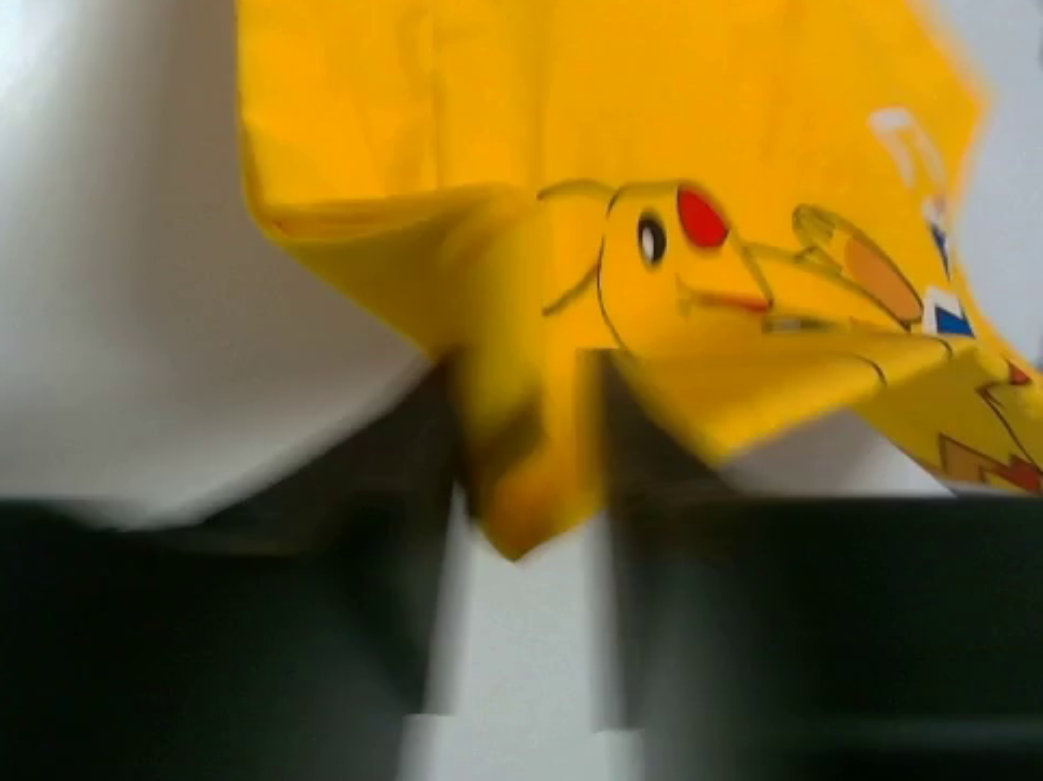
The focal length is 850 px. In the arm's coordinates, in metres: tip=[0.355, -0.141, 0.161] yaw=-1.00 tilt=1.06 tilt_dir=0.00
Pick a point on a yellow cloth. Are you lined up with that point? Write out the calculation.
Yellow cloth: pixel (591, 81)
Where the gripper would land if it went straight down: (212, 307)
Offset right in the picture ≈ 0.136 m
Offset up in the picture ≈ 0.079 m
Picture right, in the arm's axes = (cos(yaw), sin(yaw)) = (cos(-1.00), sin(-1.00)) = (0.540, -0.841)
Picture up, in the arm's axes = (-sin(yaw), cos(yaw)) = (0.841, 0.540)
Move = offset right × picture right + offset up × picture up = 0.136 × (0.540, -0.841) + 0.079 × (0.841, 0.540) = (0.140, -0.072) m
Target = tip + move = (0.355, -0.141) + (0.140, -0.072) = (0.495, -0.213) m
Distance to move = √(0.140² + (-0.072)²) = 0.157 m
Lined up (within 0.02 m)? 0.157 ≥ 0.02, so no
